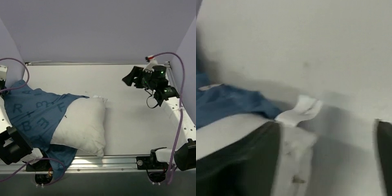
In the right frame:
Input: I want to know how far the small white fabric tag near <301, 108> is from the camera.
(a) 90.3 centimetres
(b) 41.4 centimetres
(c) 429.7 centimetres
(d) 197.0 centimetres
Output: b
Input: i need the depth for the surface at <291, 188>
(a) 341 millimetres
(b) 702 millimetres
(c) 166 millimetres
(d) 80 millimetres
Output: a
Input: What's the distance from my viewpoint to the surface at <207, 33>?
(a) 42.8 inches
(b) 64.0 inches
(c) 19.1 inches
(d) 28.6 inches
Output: d
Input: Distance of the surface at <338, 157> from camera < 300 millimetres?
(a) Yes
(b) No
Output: b
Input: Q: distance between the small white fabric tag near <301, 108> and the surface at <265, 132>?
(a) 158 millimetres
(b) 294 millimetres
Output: b
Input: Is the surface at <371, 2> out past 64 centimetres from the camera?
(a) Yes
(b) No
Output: b
